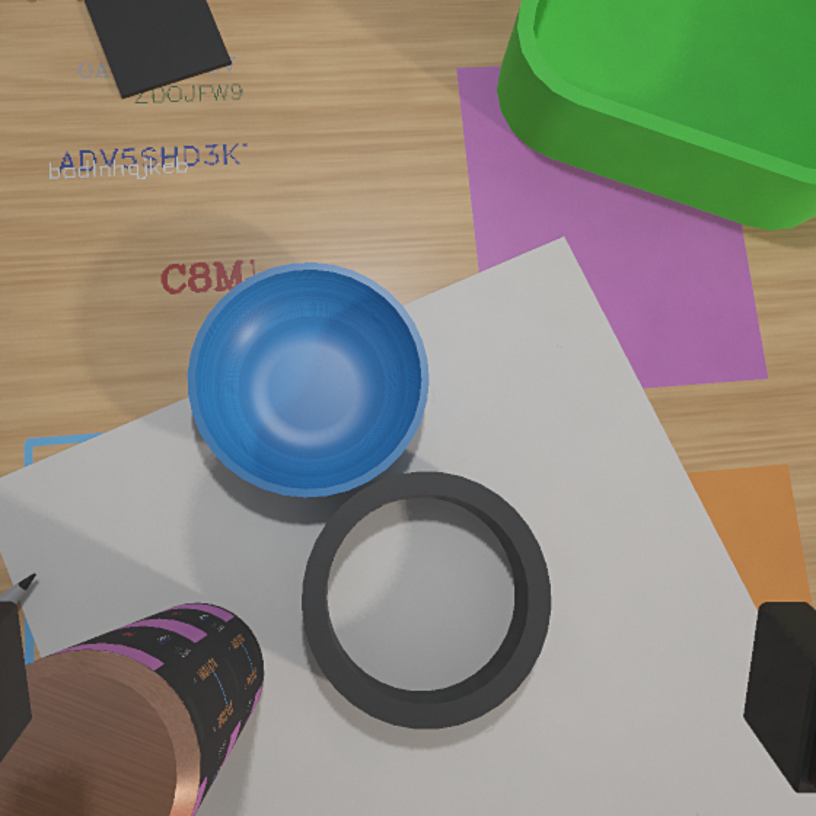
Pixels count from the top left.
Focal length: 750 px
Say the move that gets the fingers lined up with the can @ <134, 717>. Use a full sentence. You point straight at the can @ <134, 717> after moving 2.2 inches to the left and 1.7 inches down.
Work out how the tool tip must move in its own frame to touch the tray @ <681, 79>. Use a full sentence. I can touch the tray @ <681, 79> with my fingertips by moving 5.3 inches to the right, 4.9 inches up and 10.9 inches forward.
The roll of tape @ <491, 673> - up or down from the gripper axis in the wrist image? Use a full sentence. To face the roll of tape @ <491, 673> head-on, the arm should shift in its camera frame down.
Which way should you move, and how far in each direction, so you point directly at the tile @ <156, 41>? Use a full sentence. Lining up the fingers on the tile @ <156, 41> means moving them 4.1 inches to the left and 5.4 inches up.
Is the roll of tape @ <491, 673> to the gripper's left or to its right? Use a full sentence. Measured against the claw, the roll of tape @ <491, 673> lies right.
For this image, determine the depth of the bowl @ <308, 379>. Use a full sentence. Looking through the camera, the bowl @ <308, 379> is about 12.2 inches away.
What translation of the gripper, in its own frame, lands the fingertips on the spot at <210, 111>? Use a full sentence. Using the gripper's own axes, the move from the fingertips to the spot at <210, 111> is 3.2 inches to the left, 4.2 inches up and 10.2 inches forward.
